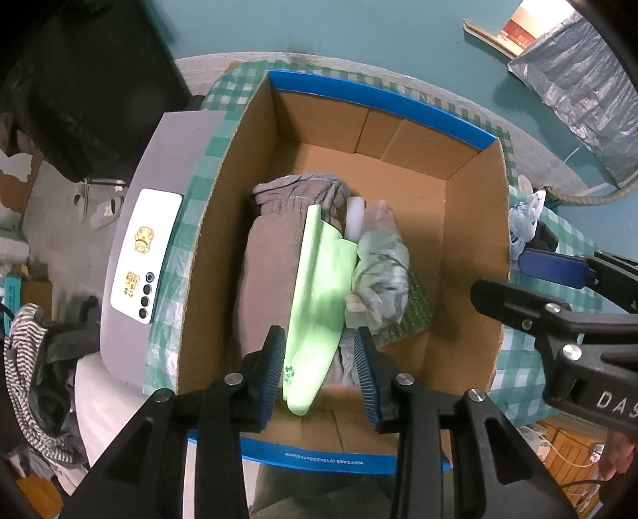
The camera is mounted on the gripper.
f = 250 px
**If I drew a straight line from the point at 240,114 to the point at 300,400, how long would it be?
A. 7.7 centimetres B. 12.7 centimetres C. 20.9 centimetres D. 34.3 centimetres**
D

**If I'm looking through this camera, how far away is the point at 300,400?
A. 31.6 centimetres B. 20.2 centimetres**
B

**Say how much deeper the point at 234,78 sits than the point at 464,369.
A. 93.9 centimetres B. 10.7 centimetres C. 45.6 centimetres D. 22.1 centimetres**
C

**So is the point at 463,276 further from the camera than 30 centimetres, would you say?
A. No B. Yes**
A

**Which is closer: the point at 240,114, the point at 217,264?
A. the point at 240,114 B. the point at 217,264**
B

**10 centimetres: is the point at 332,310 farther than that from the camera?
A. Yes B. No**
A

